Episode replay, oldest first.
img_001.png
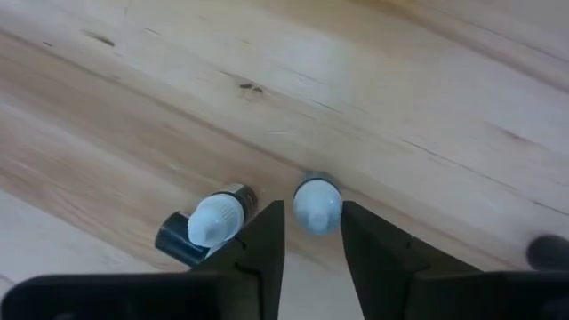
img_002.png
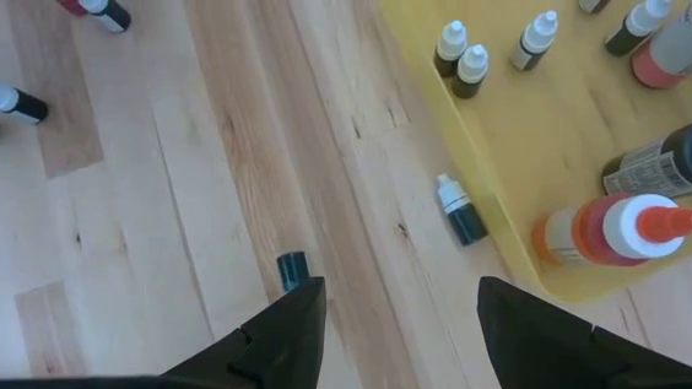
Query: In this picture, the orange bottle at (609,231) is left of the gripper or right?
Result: right
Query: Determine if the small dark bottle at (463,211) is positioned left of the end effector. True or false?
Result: false
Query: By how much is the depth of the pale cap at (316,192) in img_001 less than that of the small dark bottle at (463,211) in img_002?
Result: 14.0 cm
